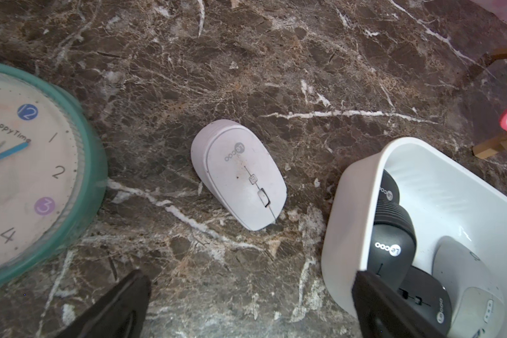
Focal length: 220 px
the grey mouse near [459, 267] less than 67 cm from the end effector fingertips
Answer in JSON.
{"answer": true}

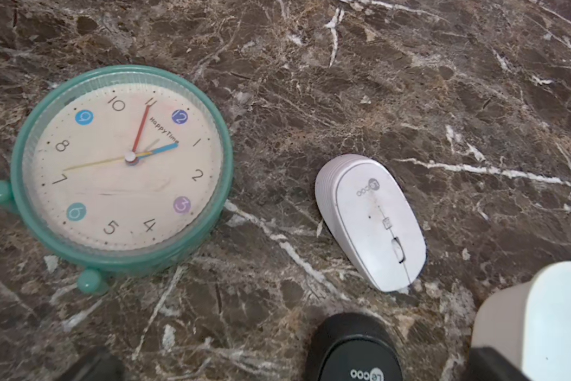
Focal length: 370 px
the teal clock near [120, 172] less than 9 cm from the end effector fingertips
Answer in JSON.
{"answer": false}

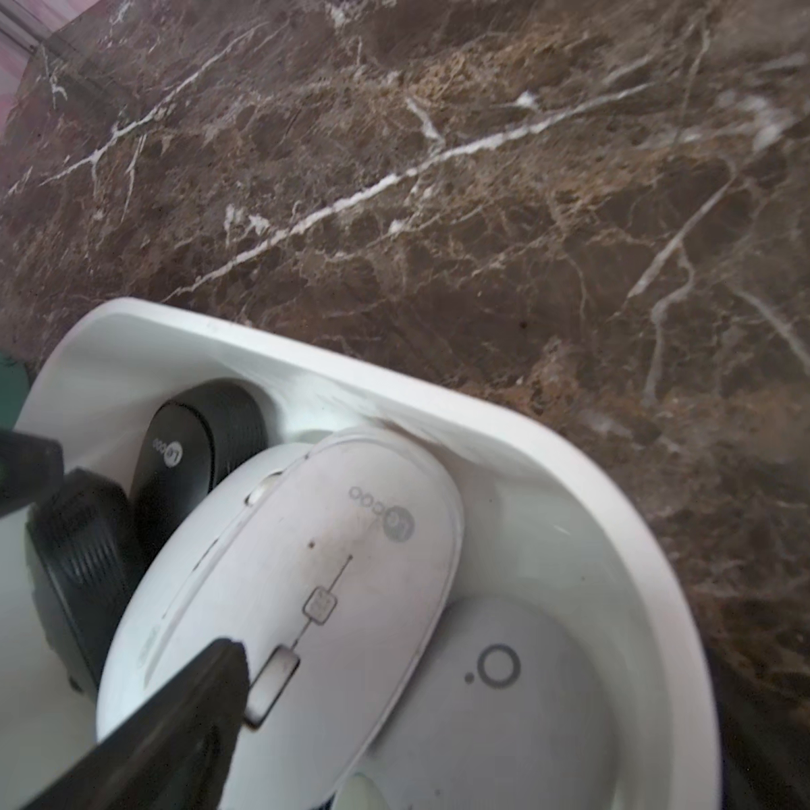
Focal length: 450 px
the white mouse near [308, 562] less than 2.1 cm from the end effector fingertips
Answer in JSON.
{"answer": false}

